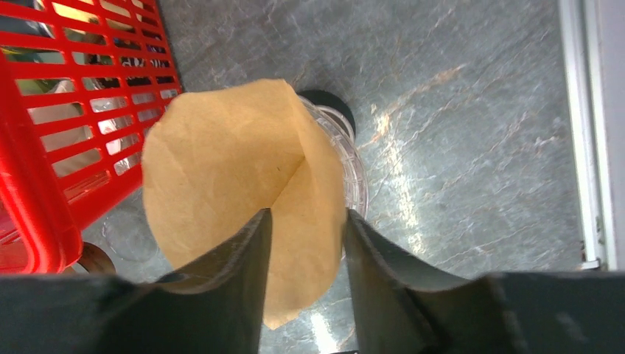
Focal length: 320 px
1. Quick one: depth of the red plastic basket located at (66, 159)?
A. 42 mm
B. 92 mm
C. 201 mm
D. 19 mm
C.
